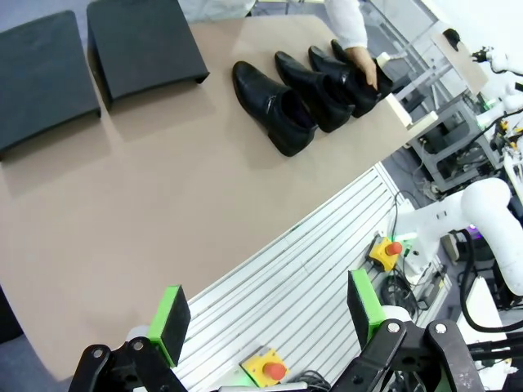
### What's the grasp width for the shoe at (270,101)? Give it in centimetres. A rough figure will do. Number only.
10

